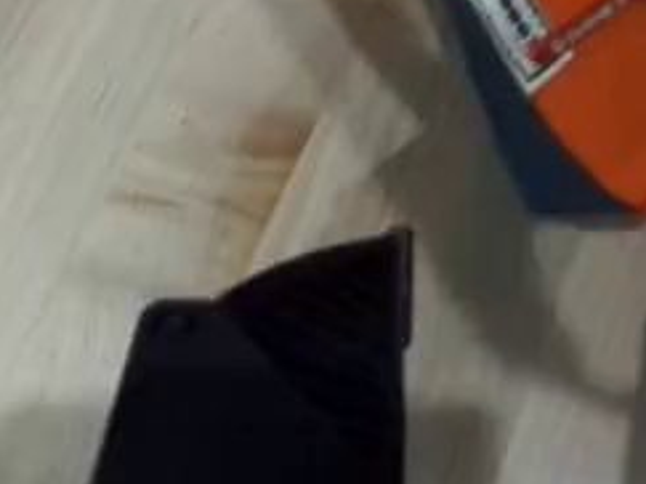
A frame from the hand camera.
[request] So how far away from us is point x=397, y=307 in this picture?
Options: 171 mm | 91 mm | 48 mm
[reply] 171 mm
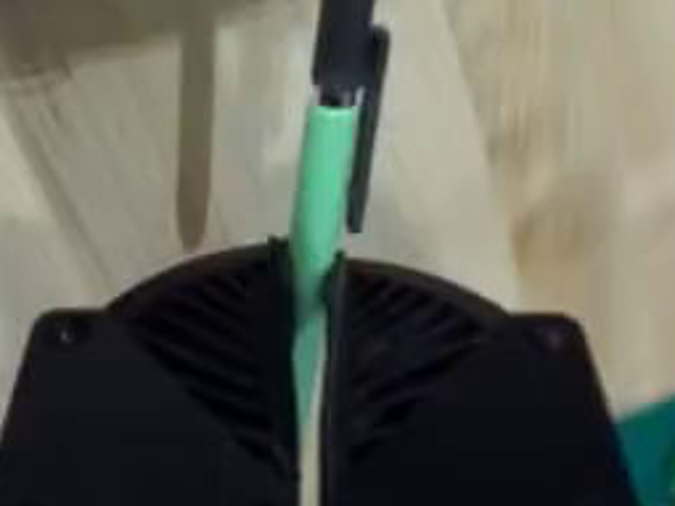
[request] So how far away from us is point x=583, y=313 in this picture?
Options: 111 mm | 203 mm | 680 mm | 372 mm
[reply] 372 mm
